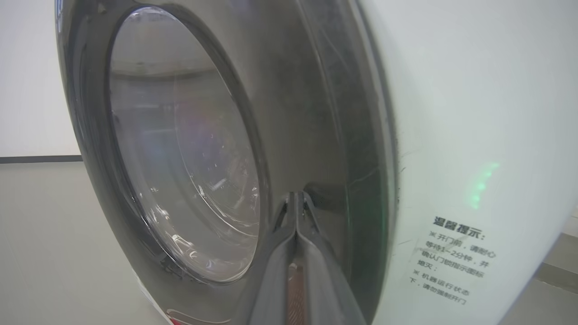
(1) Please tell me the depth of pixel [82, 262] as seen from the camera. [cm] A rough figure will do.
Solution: Close to 63 cm.
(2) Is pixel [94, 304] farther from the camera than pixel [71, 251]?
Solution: No.
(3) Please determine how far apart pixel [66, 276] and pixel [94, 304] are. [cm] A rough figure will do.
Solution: They're about 16 cm apart.
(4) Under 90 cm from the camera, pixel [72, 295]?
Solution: Yes.
